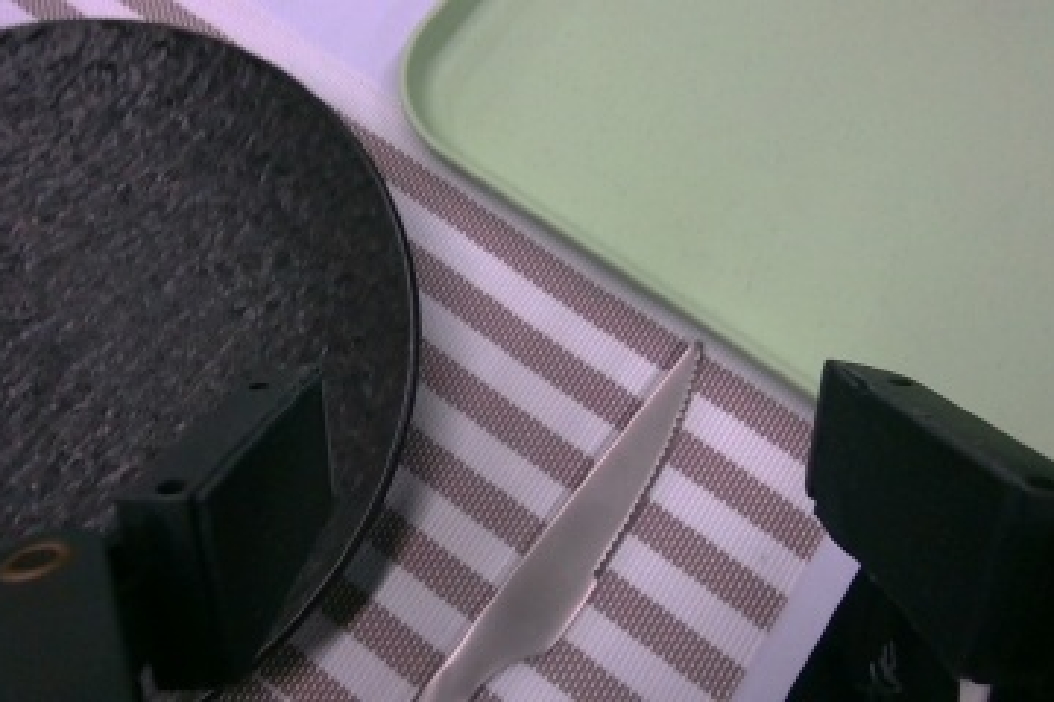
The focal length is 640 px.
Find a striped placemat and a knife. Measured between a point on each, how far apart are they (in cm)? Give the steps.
Striped placemat: pixel (513, 364), depth ≈ 19.8 cm
Knife: pixel (575, 542), depth ≈ 18.5 cm
Offset across the image ≈ 5.5 cm
Depth offset = 19.8 - 18.5 = 1.3 cm
Straight-line distance = √(offset across the image² + depth offset²) = √(5.5² + 1.3²) = 5.7 cm
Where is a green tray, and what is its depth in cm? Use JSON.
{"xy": [838, 162], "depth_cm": 20.9}
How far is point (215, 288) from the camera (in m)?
0.200
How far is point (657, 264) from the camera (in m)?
0.202
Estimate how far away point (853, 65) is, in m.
0.217
